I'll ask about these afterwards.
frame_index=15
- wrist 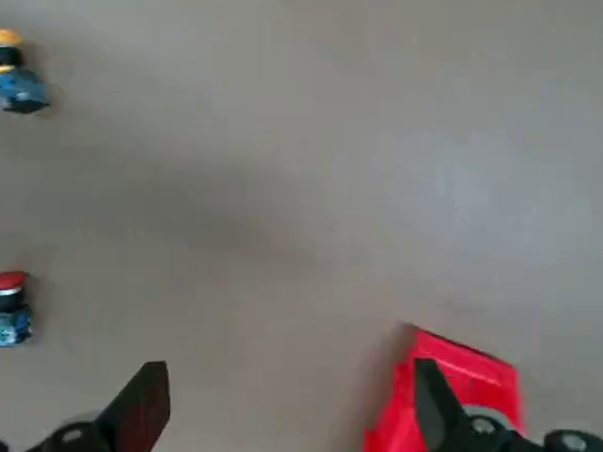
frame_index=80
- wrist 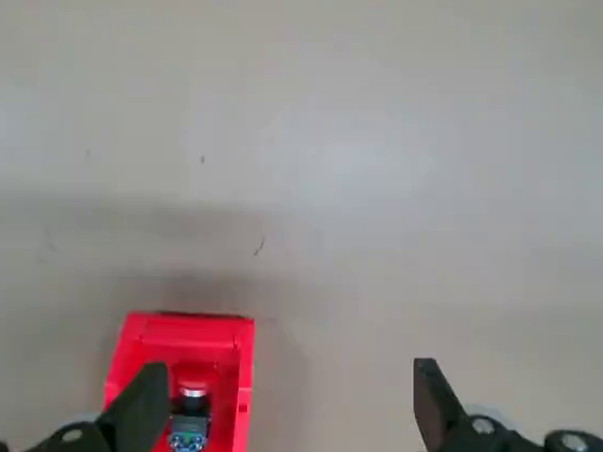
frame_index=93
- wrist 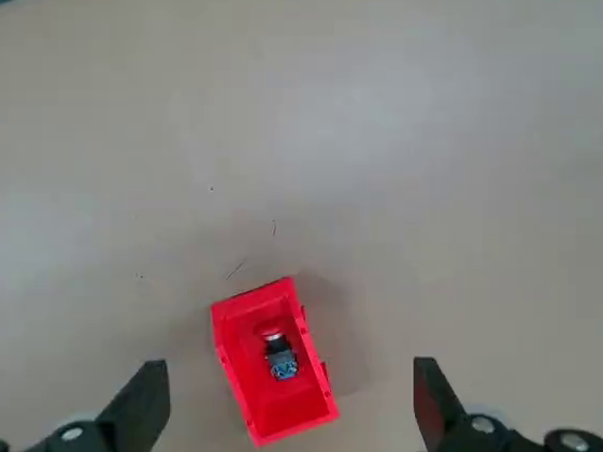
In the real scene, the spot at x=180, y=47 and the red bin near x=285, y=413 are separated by 19.8 in, point to point.
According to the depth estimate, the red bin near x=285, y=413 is 22.6 in from the camera.
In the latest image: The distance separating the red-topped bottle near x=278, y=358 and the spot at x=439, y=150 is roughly 13.9 in.
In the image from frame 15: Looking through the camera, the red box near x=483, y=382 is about 17.0 in away.
